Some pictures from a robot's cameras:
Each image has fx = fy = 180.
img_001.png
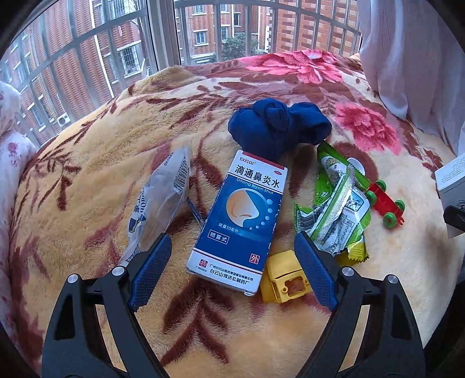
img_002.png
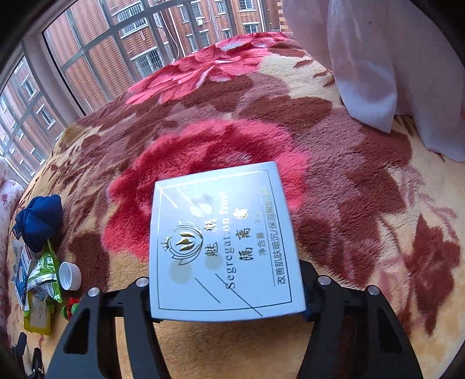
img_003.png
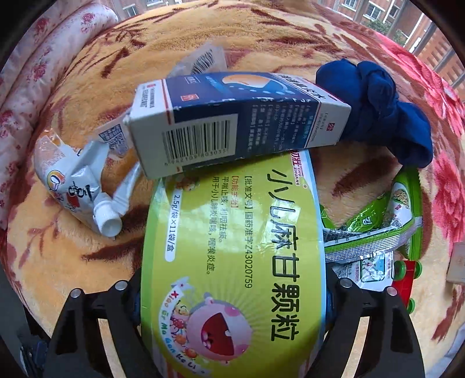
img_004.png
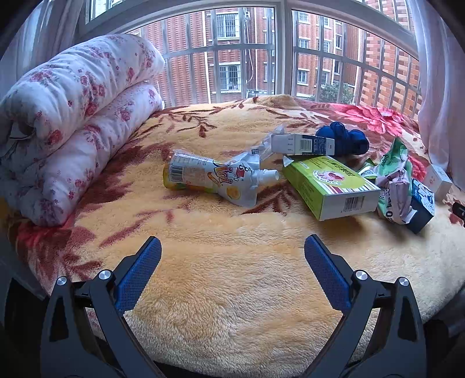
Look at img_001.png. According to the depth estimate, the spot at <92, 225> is 0.143 metres from the camera.
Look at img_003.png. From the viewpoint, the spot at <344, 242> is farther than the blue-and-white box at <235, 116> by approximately 0.028 metres.
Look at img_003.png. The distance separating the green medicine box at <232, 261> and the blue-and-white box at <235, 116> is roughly 0.057 metres.
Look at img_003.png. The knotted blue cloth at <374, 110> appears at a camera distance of 0.076 metres.
